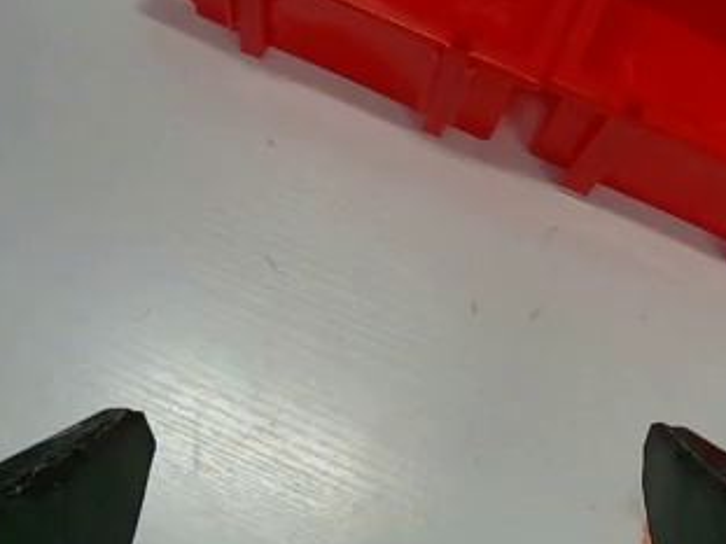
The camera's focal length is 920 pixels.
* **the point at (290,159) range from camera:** 0.415m
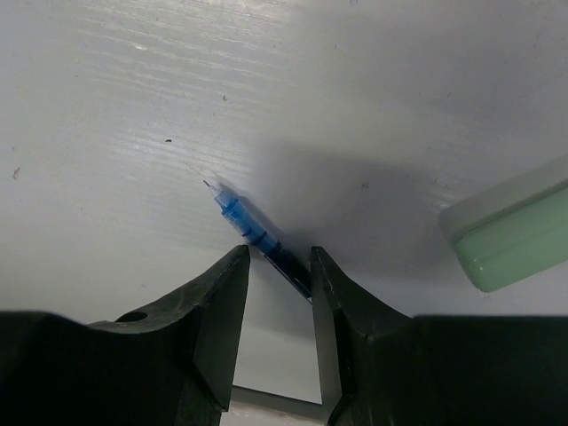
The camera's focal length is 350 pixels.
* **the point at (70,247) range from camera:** 0.162m
